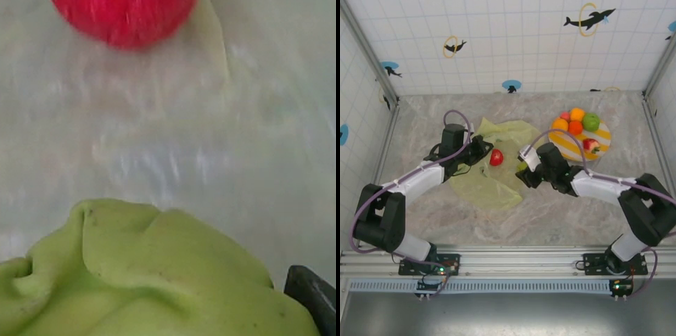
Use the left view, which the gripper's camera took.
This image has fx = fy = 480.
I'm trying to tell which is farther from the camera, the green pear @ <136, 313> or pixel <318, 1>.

pixel <318, 1>

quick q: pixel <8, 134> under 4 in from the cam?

no

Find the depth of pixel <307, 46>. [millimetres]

220 mm

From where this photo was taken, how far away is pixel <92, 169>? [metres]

0.192 m

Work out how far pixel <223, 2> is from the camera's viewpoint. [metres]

0.224 m

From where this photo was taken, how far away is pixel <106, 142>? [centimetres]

19.6 cm

